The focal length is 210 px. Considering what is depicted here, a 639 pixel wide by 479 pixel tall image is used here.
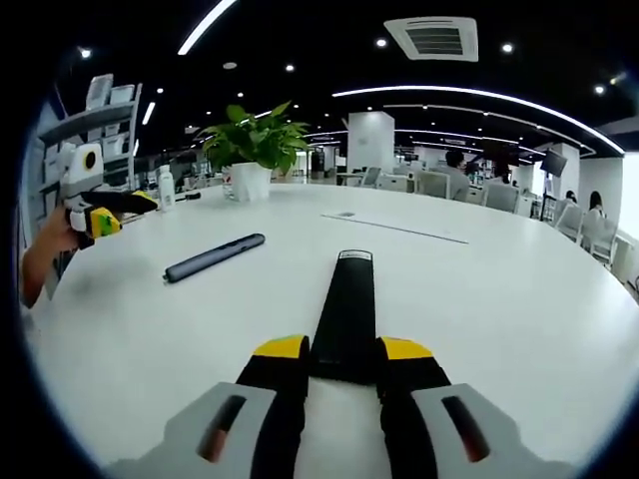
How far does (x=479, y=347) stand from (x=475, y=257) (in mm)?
181

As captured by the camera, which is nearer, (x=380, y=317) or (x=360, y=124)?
(x=380, y=317)

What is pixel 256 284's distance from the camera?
7.37 inches

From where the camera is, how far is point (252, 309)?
152mm

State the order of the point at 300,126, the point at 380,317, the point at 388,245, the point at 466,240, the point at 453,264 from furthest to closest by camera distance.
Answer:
the point at 300,126 → the point at 466,240 → the point at 388,245 → the point at 453,264 → the point at 380,317

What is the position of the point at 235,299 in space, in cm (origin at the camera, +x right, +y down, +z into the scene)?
(-8.8, 4.8, 16.2)

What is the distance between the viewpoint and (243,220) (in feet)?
1.38

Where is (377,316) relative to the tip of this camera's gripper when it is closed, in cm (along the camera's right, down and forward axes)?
(2.0, -0.1, 2.3)

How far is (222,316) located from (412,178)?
3.28 m

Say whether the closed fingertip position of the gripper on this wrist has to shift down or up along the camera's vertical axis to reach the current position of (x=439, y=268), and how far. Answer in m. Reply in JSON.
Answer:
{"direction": "up", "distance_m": 0.027}

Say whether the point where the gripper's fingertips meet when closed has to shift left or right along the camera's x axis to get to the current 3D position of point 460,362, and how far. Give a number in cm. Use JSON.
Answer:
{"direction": "right", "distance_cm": 6.6}

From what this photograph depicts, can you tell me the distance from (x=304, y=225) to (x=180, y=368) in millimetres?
323

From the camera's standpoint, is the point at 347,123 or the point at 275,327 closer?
the point at 275,327

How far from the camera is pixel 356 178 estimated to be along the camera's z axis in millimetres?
3544

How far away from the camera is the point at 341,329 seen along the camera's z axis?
12.2 cm

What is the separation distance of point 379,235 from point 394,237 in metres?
0.03

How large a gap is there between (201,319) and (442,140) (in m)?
6.79

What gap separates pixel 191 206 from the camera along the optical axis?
0.64 metres

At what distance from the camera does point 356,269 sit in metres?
0.19

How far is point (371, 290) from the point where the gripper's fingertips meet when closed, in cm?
4.3

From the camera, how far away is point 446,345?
0.380 feet

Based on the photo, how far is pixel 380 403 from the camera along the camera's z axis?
80 millimetres

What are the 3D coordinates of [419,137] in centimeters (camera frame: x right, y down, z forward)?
(247.5, -321.1, 534.8)

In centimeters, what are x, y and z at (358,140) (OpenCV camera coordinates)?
(58.2, -277.0, 507.3)

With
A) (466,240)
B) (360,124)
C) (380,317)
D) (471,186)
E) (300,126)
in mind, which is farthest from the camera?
(360,124)

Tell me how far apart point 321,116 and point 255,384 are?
20.587 feet

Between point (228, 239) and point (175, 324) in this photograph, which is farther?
point (228, 239)
